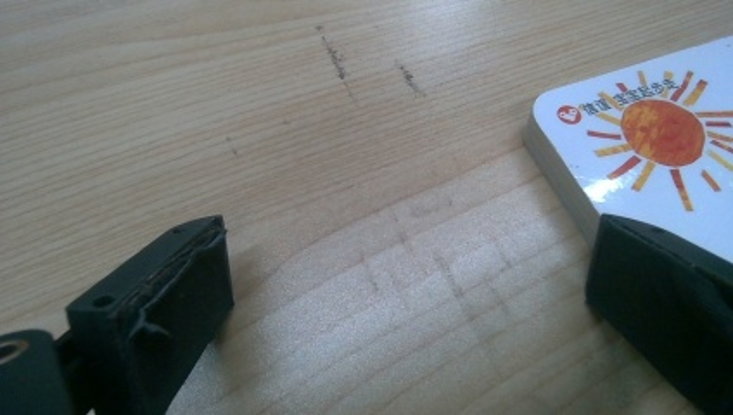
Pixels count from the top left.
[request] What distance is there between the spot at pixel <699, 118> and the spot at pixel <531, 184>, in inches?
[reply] Approximately 2 in.
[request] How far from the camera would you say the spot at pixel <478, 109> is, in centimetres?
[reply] Approximately 12 cm.
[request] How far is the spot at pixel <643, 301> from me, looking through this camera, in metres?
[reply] Approximately 0.07 m.
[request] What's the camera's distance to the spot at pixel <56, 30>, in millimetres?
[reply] Approximately 145 mm.
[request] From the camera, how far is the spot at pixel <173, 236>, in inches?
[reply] Approximately 3 in.
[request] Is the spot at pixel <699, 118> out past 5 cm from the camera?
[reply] Yes.
